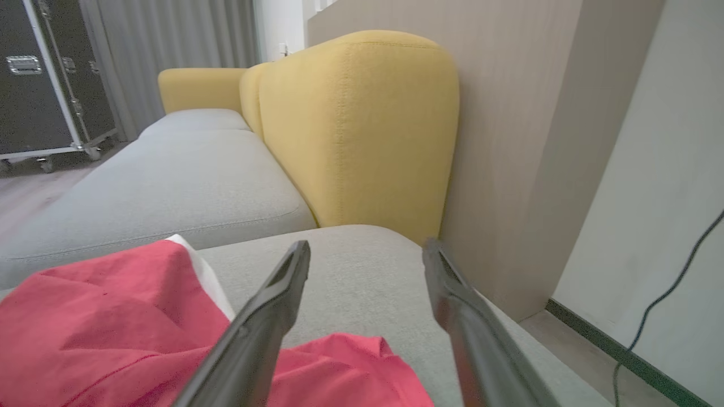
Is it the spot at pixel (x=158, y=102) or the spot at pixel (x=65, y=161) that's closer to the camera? The spot at pixel (x=65, y=161)
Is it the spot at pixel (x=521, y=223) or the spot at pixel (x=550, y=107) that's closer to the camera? The spot at pixel (x=550, y=107)
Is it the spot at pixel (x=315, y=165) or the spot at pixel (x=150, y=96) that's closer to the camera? The spot at pixel (x=315, y=165)
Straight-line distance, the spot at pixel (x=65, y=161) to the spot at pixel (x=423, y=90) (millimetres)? 2829mm
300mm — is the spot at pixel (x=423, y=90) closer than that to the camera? No
